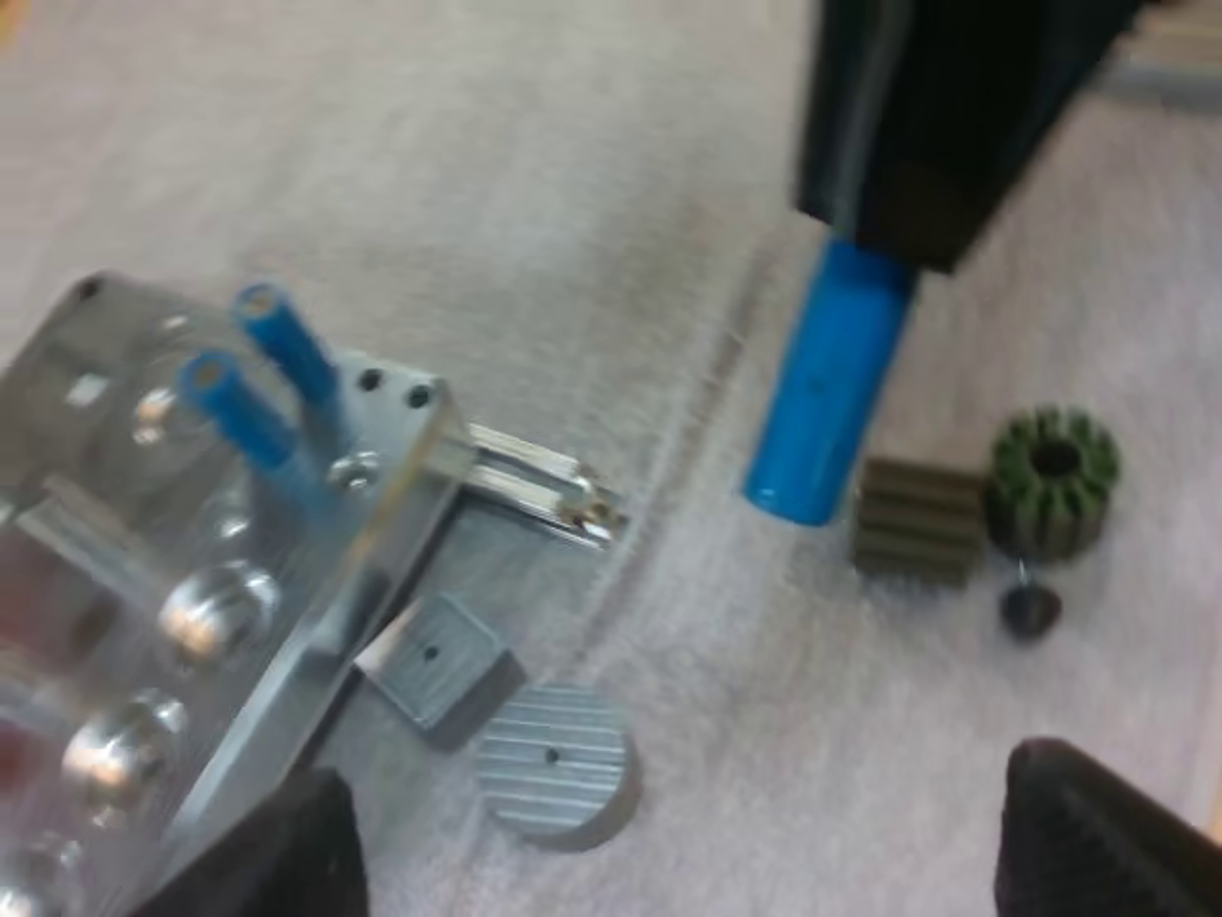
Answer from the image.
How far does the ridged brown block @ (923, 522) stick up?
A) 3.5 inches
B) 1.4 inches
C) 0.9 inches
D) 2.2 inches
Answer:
B)
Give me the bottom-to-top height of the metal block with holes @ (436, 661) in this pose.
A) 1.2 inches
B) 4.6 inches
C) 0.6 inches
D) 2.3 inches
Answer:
A)
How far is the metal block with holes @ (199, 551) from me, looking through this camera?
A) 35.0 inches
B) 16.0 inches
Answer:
B)
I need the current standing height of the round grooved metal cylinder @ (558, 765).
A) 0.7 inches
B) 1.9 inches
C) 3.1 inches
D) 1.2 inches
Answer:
D)
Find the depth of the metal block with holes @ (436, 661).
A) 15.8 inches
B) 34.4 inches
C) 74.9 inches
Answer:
A)
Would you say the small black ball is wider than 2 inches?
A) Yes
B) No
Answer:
B)
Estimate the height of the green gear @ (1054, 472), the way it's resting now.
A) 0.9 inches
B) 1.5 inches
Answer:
B)
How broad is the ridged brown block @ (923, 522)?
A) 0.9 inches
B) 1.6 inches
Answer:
B)
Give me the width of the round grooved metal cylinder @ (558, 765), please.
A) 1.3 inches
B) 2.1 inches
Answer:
B)
